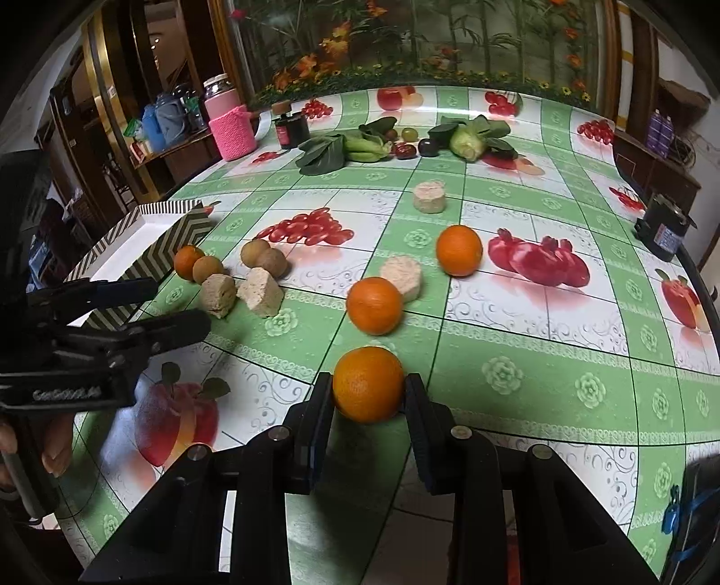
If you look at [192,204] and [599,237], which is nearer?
[599,237]

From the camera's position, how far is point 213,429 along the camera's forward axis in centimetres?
12.7

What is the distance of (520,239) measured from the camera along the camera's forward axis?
0.195 m

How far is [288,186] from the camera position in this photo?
0.989 ft

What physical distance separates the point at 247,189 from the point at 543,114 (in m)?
0.508

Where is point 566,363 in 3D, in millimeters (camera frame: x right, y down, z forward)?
(115, 31, 127)

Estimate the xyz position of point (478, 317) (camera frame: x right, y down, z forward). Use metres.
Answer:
(0.066, 0.005, 0.155)

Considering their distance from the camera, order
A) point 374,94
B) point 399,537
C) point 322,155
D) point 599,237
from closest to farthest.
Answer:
point 399,537
point 599,237
point 322,155
point 374,94

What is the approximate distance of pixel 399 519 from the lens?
9.3 centimetres

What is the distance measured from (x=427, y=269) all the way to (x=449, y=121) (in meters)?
0.288

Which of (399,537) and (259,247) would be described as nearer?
(399,537)

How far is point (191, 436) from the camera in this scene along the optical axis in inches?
4.89

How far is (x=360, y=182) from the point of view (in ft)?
0.913

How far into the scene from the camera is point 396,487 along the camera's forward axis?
4.05 inches

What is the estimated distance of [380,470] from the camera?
4.28 inches

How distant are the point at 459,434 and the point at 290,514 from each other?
8.8 cm

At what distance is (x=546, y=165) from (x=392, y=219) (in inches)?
10.86
